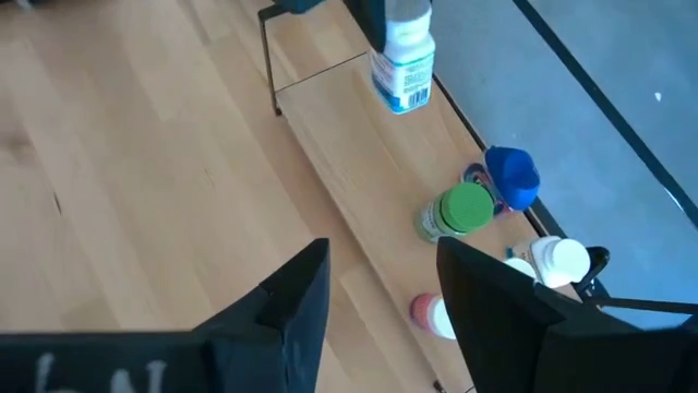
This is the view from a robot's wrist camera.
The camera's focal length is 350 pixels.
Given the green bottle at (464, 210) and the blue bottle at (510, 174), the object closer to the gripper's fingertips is the green bottle.
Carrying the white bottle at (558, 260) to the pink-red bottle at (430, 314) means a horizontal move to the left in the frame.
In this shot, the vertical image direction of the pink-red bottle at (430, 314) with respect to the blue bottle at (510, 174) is down.
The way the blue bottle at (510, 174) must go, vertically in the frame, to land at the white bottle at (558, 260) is down.
